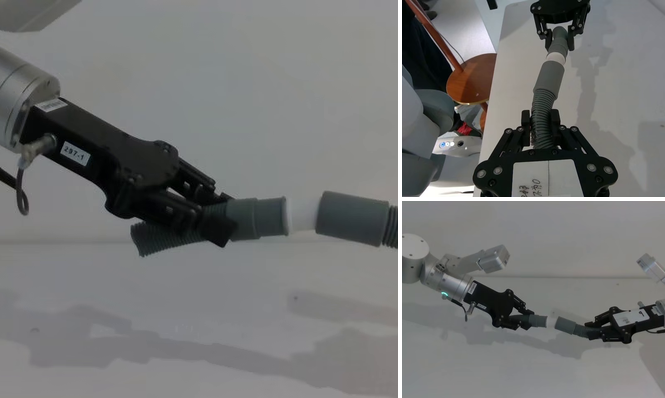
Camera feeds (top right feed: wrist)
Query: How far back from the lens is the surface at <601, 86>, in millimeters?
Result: 364 millimeters
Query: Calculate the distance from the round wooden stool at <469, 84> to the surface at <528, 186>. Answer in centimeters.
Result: 97.8 centimeters
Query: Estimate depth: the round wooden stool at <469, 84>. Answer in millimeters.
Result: 987 millimeters
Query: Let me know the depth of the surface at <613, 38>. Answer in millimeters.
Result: 449 millimeters
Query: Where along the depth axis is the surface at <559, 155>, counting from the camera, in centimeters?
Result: 12.2 centimeters
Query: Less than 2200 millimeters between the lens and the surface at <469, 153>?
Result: yes
